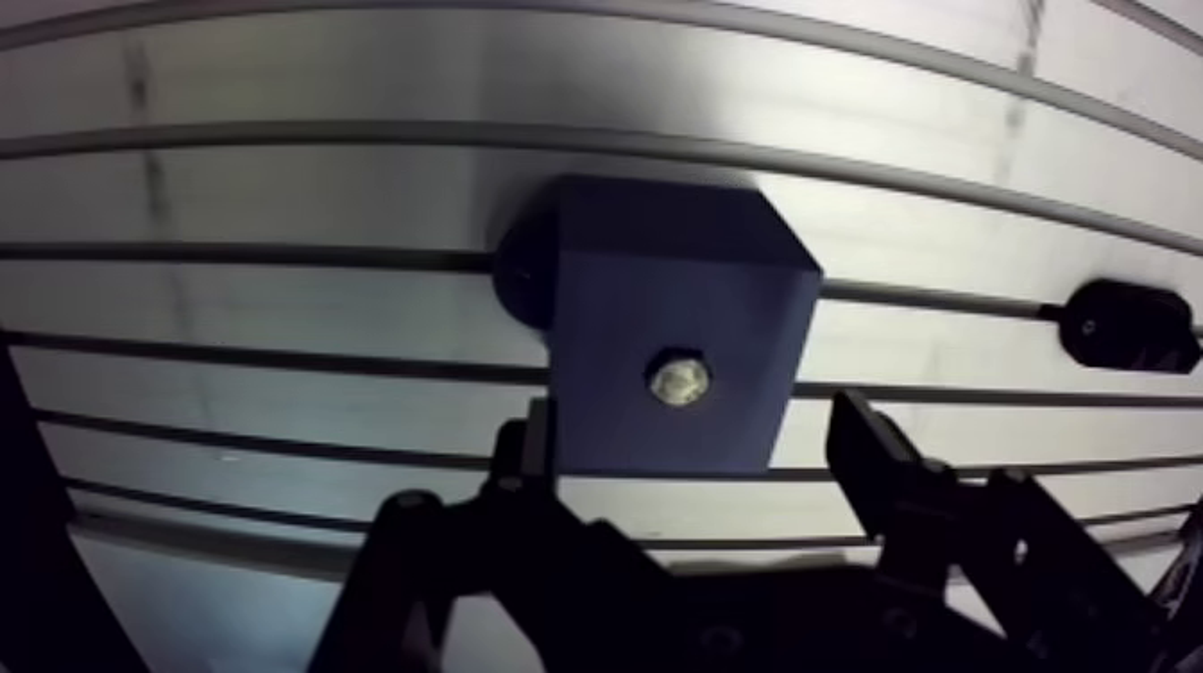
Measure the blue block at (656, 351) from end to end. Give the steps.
Actual span ≈ 9.8 cm
Edges: (656, 181), (656, 471)
Span in pixels = 471 − 181 = 290 px
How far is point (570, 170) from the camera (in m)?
0.24
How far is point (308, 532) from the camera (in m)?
0.34
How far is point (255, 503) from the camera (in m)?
0.32
